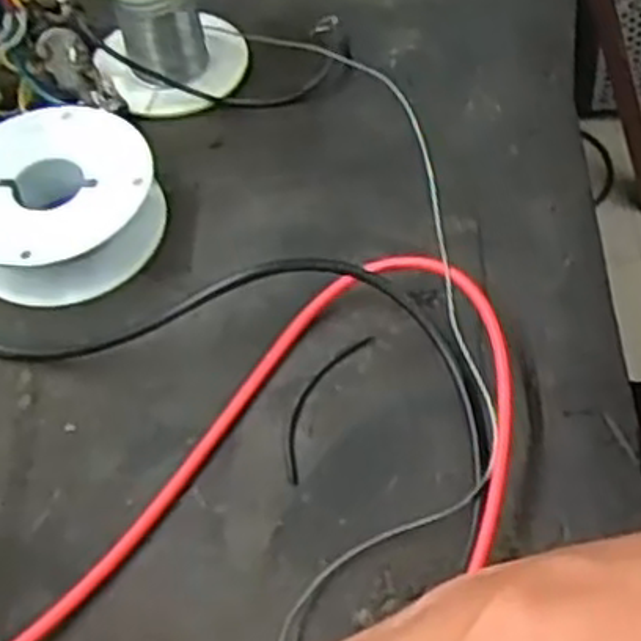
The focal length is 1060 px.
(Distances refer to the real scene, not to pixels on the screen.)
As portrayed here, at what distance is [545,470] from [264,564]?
0.251 ft

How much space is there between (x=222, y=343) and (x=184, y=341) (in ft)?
0.037

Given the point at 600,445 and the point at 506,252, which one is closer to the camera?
the point at 600,445

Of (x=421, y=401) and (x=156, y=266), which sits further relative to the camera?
(x=156, y=266)

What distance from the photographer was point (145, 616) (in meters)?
0.265

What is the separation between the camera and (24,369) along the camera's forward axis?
0.307m

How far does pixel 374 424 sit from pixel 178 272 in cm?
8.0

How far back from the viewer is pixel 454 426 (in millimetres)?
285

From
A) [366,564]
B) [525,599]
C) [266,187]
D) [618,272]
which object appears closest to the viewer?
[525,599]

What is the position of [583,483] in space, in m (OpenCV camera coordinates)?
(0.069, 0.043, 0.276)

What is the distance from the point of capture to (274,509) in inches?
10.88

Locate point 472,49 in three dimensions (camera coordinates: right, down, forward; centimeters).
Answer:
(5.5, -9.8, 37.6)

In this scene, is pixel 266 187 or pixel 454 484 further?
pixel 266 187

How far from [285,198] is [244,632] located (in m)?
0.138

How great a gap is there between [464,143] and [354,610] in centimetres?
16.3

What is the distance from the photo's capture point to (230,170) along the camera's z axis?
346 mm

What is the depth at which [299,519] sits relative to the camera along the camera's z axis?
27.4 cm

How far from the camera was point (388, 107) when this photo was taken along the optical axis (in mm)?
349

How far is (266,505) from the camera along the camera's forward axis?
0.277 meters

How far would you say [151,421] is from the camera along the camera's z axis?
0.973 feet

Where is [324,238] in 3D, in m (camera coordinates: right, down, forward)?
(0.001, -0.026, 0.330)

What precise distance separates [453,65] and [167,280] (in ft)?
0.431

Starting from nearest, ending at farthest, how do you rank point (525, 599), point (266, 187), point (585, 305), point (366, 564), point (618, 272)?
1. point (525, 599)
2. point (366, 564)
3. point (585, 305)
4. point (266, 187)
5. point (618, 272)
